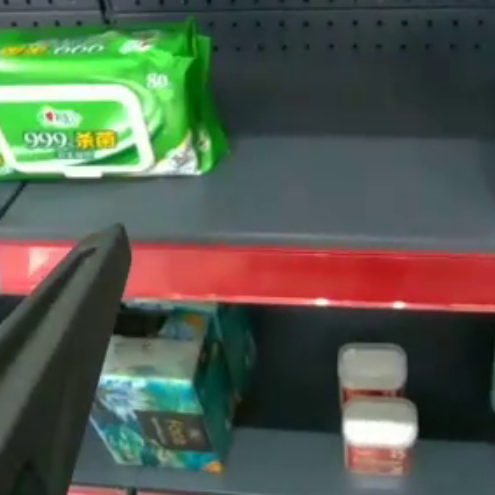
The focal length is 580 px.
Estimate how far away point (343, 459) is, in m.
0.693
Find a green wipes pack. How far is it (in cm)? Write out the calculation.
Pixel: (74, 102)
Edge pixels: (62, 28), (68, 176)
Size in pixels = sqrt((68 - 62)**2 + (176 - 28)**2) = 148 px
Actual size ~ 10.7 cm
Distance = focal length * actual size / size in pixels = 580 * 10.7 / 148 = 41.9 cm
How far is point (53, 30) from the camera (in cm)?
42.3
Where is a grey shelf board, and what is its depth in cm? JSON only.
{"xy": [366, 167], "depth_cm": 44.7}
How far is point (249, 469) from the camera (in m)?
0.682
